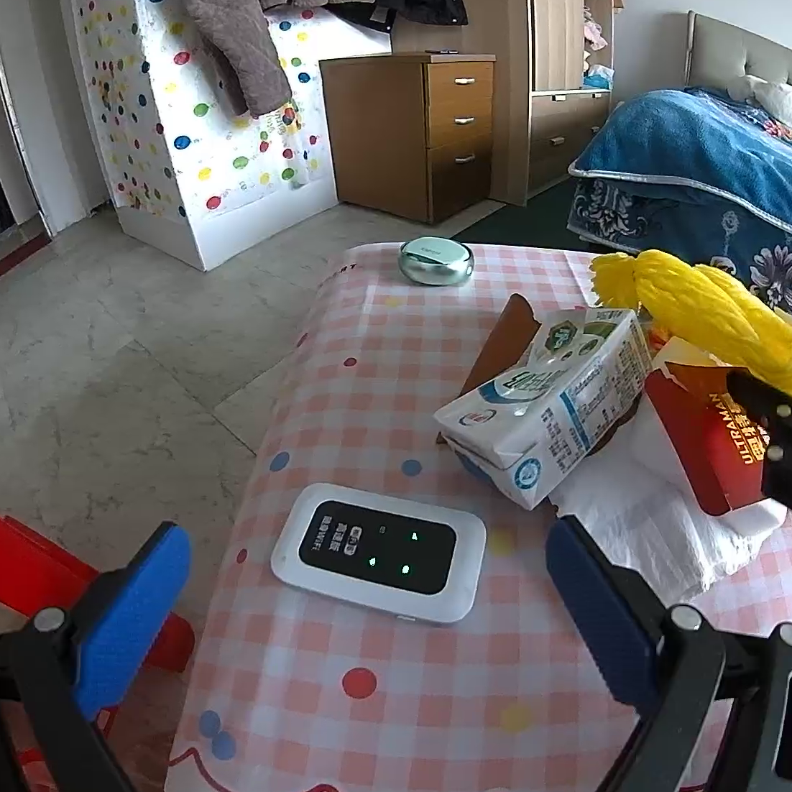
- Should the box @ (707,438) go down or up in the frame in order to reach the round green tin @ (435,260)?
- Up.
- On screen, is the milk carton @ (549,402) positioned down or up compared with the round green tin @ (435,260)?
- Down.
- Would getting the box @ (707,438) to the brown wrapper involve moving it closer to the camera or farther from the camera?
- Farther.
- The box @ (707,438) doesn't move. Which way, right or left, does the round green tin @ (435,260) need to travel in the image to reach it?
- Right.
